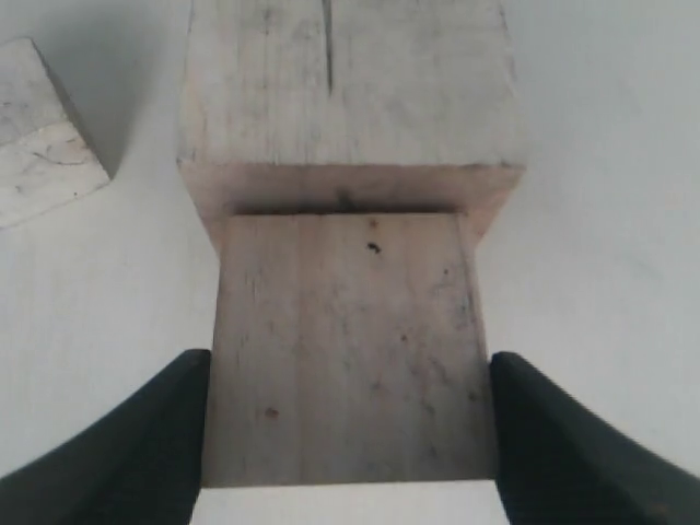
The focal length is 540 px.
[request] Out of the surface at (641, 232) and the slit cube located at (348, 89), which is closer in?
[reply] the slit cube located at (348, 89)
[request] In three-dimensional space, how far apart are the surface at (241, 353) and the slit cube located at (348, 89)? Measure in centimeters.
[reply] 5.9 centimeters
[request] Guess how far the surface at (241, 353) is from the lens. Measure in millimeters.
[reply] 103 millimeters
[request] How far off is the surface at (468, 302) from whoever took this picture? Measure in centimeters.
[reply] 11.0 centimeters
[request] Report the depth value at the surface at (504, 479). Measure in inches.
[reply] 3.9 inches
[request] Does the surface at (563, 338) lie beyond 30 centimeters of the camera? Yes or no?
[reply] no
